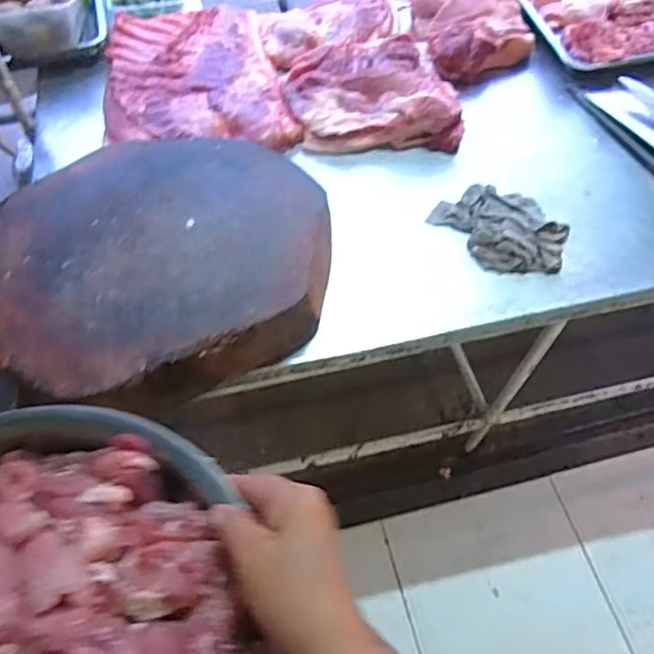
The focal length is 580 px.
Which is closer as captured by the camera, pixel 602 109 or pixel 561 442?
pixel 602 109

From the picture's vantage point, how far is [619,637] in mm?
1263

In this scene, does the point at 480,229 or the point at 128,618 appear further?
the point at 480,229

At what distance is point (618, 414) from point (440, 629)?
2.256ft

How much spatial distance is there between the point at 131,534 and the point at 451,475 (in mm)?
1122

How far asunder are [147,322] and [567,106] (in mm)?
836

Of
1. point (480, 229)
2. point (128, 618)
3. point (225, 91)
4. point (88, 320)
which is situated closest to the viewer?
point (128, 618)

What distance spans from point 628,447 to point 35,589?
138.7cm

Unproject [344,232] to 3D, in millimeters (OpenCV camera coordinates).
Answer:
(26, -151, 897)

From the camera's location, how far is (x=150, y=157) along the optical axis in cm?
79.8

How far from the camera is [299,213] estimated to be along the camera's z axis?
0.761m

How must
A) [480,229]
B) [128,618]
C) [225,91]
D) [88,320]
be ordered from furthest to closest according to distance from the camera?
[225,91] → [480,229] → [88,320] → [128,618]

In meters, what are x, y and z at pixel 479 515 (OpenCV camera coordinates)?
(0.330, 0.405, 1.366)

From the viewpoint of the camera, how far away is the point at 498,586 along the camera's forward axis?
1268 millimetres

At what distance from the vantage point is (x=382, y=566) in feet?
4.530

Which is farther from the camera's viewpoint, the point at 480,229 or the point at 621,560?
the point at 621,560

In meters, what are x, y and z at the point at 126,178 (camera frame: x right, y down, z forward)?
(-0.284, -0.211, 0.774)

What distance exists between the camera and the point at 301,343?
77.2 centimetres

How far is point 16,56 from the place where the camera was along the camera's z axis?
0.977 m

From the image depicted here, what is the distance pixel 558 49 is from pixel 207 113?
0.662 meters

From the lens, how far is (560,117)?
1.030 meters

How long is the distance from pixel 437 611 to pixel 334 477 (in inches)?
13.27

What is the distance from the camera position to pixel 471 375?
1.306 meters
